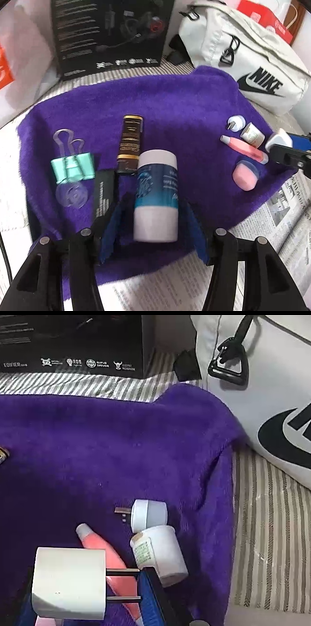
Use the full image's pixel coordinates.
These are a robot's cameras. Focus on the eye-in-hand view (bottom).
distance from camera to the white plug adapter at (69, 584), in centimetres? The distance from the camera to the white plug adapter at (69, 584) is 9.2 centimetres.
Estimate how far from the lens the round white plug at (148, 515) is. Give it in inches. The round white plug at (148, 515) sits 7.0 inches from the camera.
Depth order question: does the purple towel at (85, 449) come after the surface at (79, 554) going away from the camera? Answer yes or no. Yes
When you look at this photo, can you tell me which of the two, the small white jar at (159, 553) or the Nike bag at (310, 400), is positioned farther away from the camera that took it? For the small white jar at (159, 553) versus the Nike bag at (310, 400), the deeper object is the Nike bag.
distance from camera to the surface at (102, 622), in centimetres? In camera coordinates, the surface at (102, 622) has a depth of 14.9 centimetres.
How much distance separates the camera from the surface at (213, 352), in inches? The z-distance from the camera to the surface at (213, 352) is 8.7 inches.
